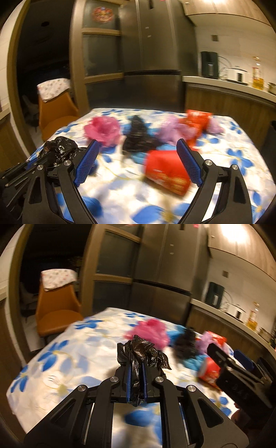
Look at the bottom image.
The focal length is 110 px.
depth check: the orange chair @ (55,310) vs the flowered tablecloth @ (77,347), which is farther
The orange chair is further.
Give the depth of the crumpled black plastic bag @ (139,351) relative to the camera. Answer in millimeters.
112 mm.
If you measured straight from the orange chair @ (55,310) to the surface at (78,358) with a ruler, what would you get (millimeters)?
I get 1020 mm.
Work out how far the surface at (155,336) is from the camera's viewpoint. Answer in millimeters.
About 227 mm.
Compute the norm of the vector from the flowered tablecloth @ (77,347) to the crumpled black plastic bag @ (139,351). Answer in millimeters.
About 162 mm.
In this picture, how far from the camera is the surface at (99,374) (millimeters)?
Around 163 mm.
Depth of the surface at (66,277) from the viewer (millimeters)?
Approximately 791 mm.
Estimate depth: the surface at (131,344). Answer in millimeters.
120 mm, roughly.
